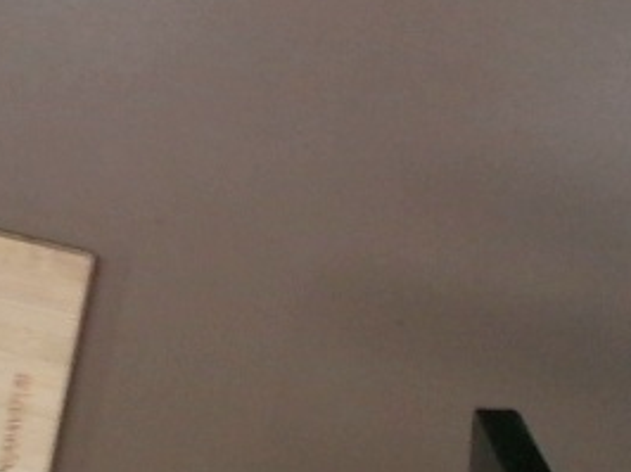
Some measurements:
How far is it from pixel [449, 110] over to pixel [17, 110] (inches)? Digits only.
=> 10.8
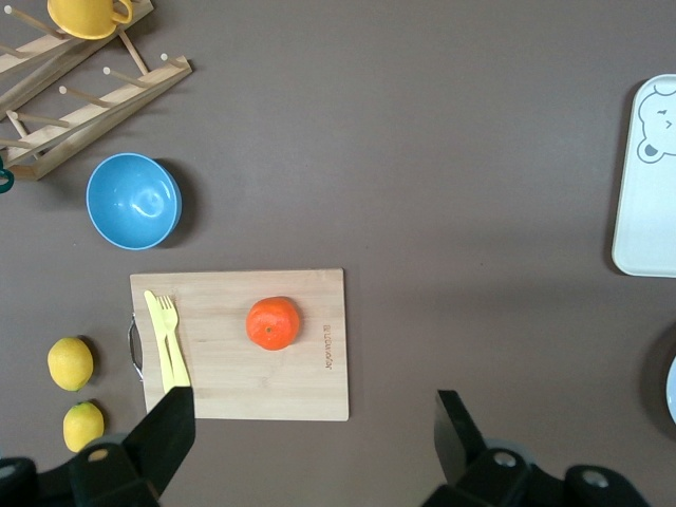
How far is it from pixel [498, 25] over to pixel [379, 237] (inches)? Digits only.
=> 12.8
